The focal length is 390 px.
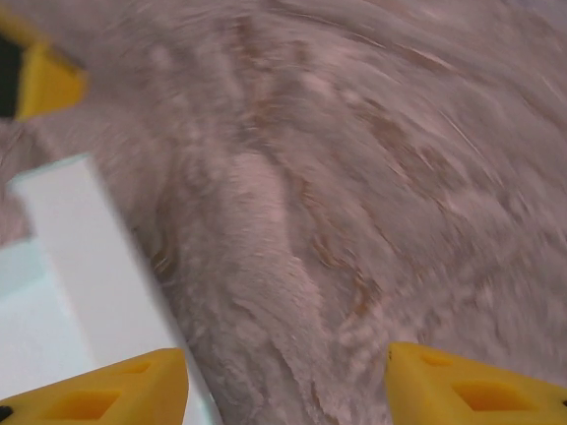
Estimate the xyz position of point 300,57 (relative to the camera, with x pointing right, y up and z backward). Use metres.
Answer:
(0.017, 0.150, -0.372)

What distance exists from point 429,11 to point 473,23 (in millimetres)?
46

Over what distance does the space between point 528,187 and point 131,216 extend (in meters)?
0.329

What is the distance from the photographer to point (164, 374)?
7.9 cm

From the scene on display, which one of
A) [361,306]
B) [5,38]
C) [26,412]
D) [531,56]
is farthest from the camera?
[531,56]

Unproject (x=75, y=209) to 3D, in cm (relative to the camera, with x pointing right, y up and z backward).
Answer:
(-11.0, 0.2, -20.1)

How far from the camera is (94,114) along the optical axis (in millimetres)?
348

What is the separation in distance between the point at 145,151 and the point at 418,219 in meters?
0.237

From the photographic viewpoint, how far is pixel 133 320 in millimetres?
180

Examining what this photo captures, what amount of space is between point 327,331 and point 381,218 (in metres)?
0.099

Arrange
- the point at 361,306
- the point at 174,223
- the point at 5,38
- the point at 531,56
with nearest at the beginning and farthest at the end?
the point at 5,38 → the point at 361,306 → the point at 174,223 → the point at 531,56

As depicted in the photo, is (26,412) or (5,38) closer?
(26,412)

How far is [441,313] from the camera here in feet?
0.923

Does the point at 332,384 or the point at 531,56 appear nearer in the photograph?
the point at 332,384

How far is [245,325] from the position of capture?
27.8 centimetres

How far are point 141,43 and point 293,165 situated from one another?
203 millimetres

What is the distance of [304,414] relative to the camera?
10.10 inches

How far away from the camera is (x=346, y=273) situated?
0.293 m

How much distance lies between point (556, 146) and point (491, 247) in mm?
119

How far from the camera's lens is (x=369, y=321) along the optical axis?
28.0cm

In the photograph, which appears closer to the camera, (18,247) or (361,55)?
(18,247)

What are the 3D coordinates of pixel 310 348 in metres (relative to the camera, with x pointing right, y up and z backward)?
(0.019, -0.097, -0.272)

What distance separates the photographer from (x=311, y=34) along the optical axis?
0.383m
